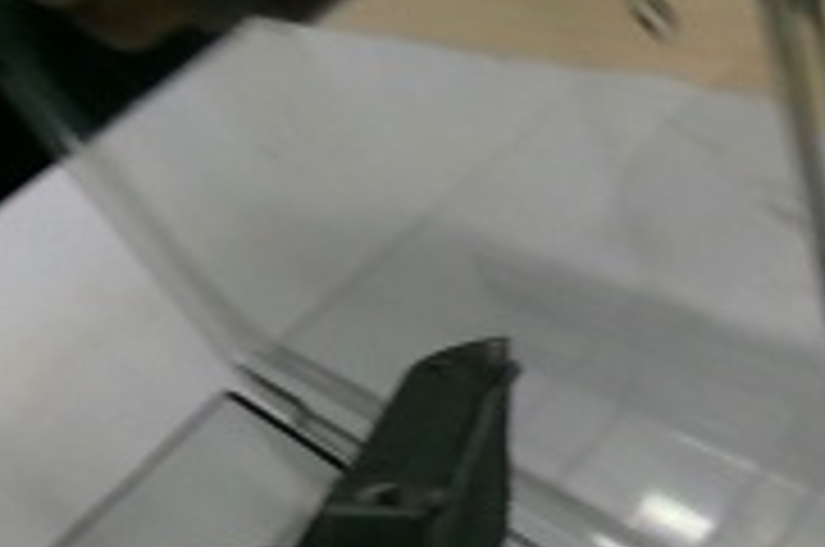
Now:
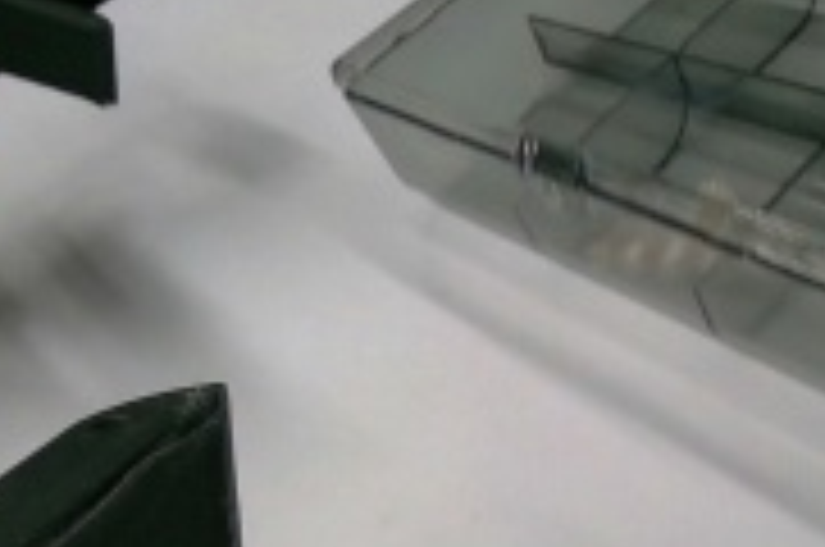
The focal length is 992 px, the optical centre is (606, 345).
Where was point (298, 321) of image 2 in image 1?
out of view
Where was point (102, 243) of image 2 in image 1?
out of view
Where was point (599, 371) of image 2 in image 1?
out of view
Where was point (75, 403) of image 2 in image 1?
out of view
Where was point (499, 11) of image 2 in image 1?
out of view
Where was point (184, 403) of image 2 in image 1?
on the gripper
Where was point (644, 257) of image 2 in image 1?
out of view
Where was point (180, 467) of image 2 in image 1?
on the gripper
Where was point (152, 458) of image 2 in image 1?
on the gripper
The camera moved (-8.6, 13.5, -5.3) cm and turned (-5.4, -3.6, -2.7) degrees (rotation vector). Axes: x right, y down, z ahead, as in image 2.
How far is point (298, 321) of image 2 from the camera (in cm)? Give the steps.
Match in image 1: out of view, so can't triangulate
Estimated depth ≈ 28.2 cm
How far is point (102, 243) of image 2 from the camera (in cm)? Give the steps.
Match in image 1: out of view, so can't triangulate
Estimated depth ≈ 34.7 cm
